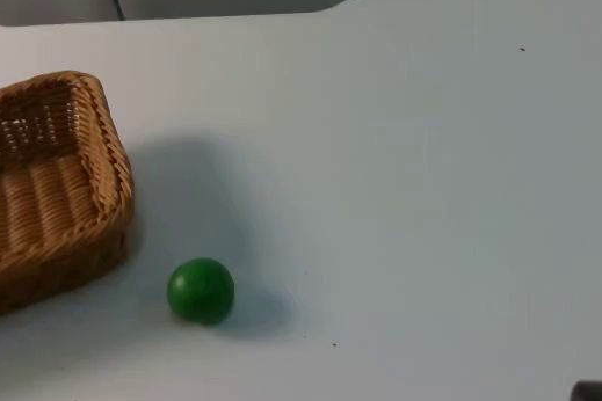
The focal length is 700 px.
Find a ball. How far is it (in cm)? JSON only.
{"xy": [201, 290], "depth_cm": 45.7}
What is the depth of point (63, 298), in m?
0.507
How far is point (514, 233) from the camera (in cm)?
51.7
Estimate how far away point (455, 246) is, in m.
0.513
